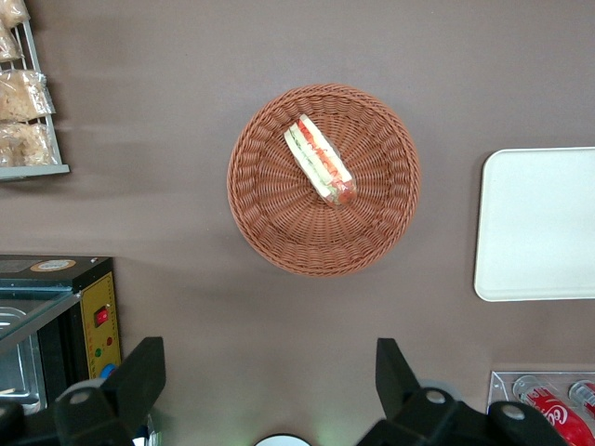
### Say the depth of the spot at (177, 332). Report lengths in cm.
65.8 centimetres

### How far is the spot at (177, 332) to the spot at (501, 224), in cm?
60.4 centimetres

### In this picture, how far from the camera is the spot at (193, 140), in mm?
585 millimetres

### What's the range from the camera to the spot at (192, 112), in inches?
22.7 inches

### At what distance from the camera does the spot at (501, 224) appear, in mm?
614 millimetres

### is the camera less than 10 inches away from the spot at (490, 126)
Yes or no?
No

